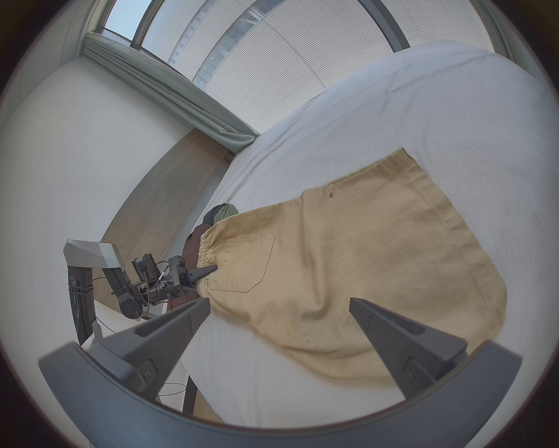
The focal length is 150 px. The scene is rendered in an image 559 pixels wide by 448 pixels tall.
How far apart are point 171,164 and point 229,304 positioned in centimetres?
114.5

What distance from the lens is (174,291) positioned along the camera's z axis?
284 mm

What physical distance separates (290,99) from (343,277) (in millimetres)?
1273

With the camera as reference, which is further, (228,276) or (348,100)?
(348,100)

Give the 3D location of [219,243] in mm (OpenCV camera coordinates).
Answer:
(-143, 46, 352)

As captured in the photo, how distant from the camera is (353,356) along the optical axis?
0.103 m

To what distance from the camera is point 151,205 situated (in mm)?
784

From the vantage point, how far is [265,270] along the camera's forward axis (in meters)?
0.236

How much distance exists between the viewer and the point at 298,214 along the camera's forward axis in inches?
9.80

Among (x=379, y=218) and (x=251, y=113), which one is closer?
(x=379, y=218)

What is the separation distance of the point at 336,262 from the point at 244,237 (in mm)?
206

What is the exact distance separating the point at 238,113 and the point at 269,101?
27.3 centimetres

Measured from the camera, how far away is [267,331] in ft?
0.536

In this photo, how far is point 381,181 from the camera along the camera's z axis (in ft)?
0.617

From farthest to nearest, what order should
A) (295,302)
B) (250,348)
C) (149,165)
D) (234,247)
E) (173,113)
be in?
(173,113) > (149,165) > (234,247) > (250,348) > (295,302)

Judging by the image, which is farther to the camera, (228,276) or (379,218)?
(228,276)

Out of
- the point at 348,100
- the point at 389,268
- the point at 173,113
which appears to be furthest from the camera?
the point at 173,113

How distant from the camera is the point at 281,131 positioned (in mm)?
745

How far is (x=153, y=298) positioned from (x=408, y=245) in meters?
0.480

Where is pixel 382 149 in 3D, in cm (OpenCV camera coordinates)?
(18.3, -13.2, 21.6)

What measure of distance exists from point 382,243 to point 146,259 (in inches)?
18.17

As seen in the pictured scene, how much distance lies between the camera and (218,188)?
0.998 metres

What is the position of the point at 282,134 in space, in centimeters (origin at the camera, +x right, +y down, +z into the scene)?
(2.3, -45.1, 68.6)
